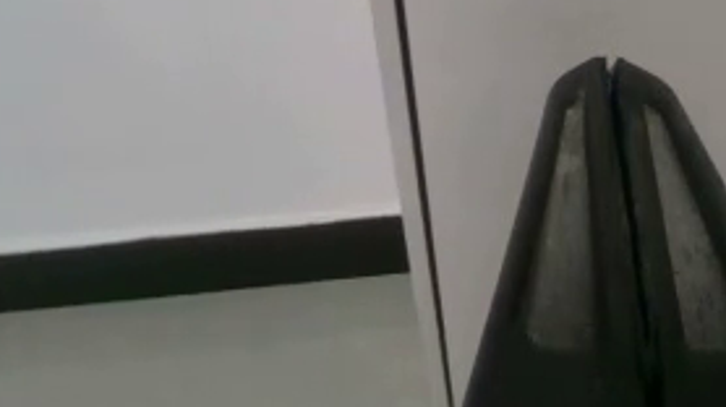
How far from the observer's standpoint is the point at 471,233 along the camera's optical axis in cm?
34.6

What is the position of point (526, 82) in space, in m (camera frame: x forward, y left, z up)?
(0.294, -0.057, 0.043)

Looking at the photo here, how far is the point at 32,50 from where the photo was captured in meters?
0.601

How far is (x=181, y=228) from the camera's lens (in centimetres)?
71.0

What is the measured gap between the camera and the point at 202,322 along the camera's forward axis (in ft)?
2.391

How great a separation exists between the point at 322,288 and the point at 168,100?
0.205 m

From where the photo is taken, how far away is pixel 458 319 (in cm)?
38.3

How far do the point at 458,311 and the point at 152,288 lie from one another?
0.419 meters

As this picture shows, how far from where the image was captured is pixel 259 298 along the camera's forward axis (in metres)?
0.737

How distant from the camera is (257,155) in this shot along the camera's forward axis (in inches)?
25.99

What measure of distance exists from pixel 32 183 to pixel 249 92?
0.594 ft

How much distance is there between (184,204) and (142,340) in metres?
0.115

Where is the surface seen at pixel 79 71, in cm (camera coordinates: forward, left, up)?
(61.1, 18.3, 8.9)

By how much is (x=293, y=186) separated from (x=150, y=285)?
15.4 centimetres

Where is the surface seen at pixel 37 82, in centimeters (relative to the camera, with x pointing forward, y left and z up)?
(61.9, 21.1, 8.3)

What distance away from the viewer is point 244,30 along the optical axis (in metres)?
0.584

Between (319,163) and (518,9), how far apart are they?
0.402 m

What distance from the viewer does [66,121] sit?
642 millimetres
